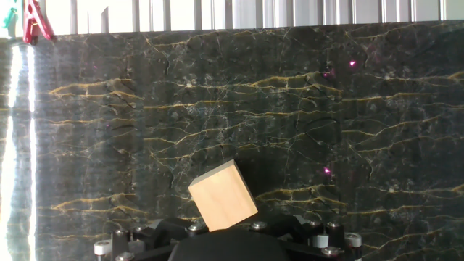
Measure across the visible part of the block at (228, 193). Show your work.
Actual span ≈ 6.0 cm
Opposite edges: (199, 209), (246, 185)
Span in pixels = √((246 - 199)² + (209 - 185)²) = 53 px
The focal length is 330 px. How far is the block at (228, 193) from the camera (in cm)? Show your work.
Depth = focal length · actual span / span in pixels = 330 · 6.0 / 53 = 37.4 cm
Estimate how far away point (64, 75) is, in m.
0.43
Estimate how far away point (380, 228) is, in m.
0.43
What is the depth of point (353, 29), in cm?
43.6
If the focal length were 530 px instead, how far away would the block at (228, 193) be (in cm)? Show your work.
Depth = focal length · actual span / span in pixels = 530 · 6.0 / 53 = 60.0 cm
